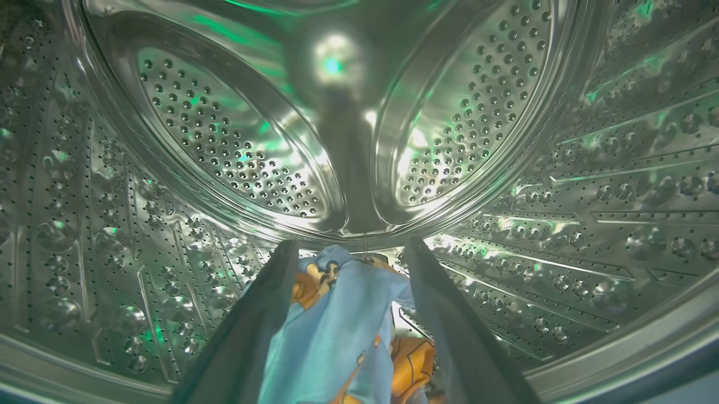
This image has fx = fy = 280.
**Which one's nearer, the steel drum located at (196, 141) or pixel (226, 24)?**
Pixel (226, 24), by the look of it.

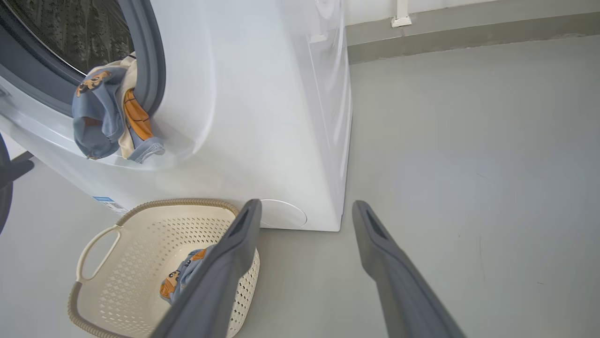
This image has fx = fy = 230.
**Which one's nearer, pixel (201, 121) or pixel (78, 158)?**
Pixel (201, 121), by the look of it.

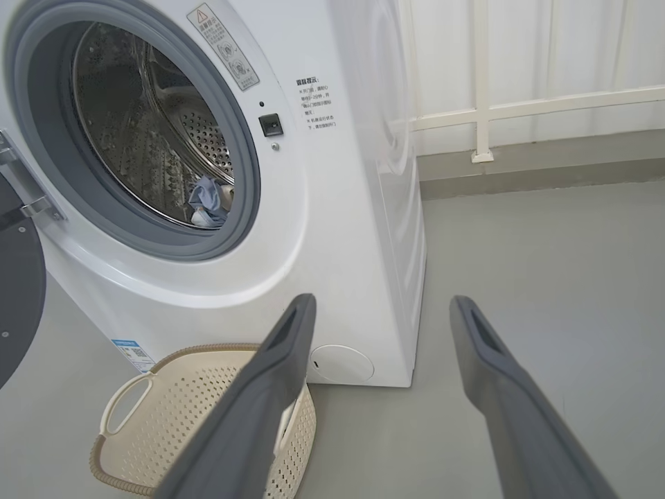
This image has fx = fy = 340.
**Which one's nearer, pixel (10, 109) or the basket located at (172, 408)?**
Pixel (10, 109), by the look of it.

